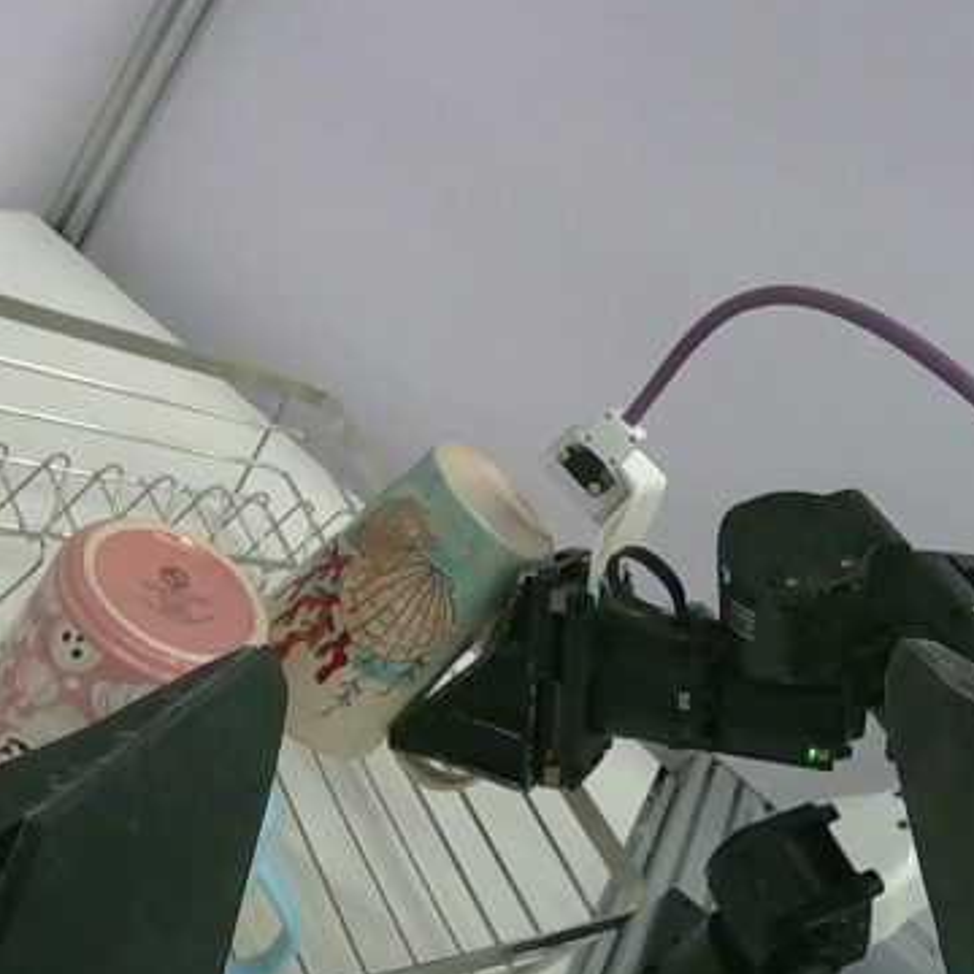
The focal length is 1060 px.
Prompt: To tow the mug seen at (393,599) farther from the pink cup, which way should the robot drag it, left or right?
Response: right

Prompt: An arrow in the image starts at the mug and ends at the pink cup. Ignoring vertical movement, which way does it point, right or left?
Response: left

